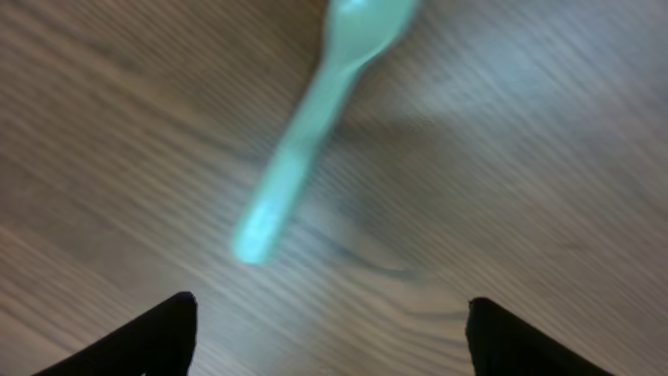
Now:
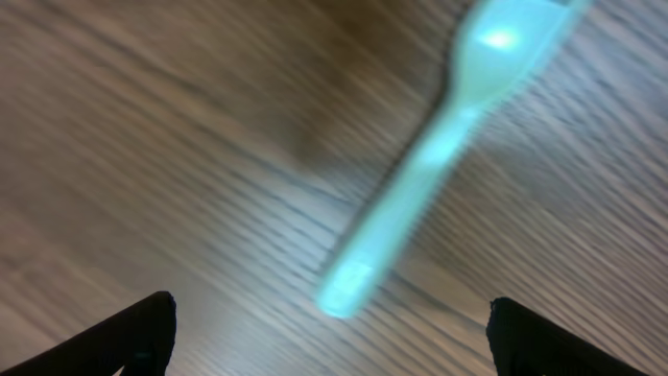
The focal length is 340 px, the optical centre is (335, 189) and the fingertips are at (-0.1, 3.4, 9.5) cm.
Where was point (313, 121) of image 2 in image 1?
[220, 80]
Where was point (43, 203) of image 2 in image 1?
out of view
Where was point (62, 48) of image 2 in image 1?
out of view
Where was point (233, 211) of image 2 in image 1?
[151, 168]
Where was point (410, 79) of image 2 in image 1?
[301, 39]
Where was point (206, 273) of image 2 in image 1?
[133, 230]
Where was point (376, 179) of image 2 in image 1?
[278, 133]
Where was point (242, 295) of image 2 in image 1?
[169, 249]
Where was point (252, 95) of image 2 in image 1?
[161, 55]
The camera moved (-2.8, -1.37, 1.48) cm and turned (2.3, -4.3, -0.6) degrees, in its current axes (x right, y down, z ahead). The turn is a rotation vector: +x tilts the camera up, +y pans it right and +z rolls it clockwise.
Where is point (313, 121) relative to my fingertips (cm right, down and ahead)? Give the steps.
In image 1: (220, 80)
Lens distortion: small
Corrected for the turn = (220, 80) rotated by (-2.3, 4.3, 0.6) degrees = (250, 96)
Parallax in x = 250 − 313 = -63 px
Pixels from centre = 250 − 335 = -85 px
Depth = (focal length × move right − pixels from centre × move ahead) ÷ parallax = (340 × (-2.8) − (-85) × 1.48) ÷ (-63) = (-952 − (-125.8)) ÷ (-63) = -826.2 ÷ (-63) = 13.1 cm
Right of the camera = (x − centre x) × depth ÷ focal length = (313 − 335) × 13.1 ÷ 340 = -0.8 cm
Down from the camera = (y − centre y) × depth ÷ focal length = (121 − 189) × 13.1 ÷ 340 = -2.6 cm
From the fingertips = (right, down, depth) − fingertips = (-0.8, -2.6, 13.1) − (-0.1, 3.4, 9.5) = (-0.7, -6.0, 3.6) cm
Between the fingers? no
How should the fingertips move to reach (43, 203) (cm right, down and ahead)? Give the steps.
In image 1: out of view, so can't triangulate
Estimated depth ≈ 17.0 cm
Right of the camera ≈ -14.8 cm
Down from the camera ≈ 0.7 cm
From the fingertips = (right, down, depth) − fingertips = (-14.8, 0.7, 17.0) − (-0.1, 3.4, 9.5) = (-14.7, -2.7, 7.5) cm
Between the fingers? no
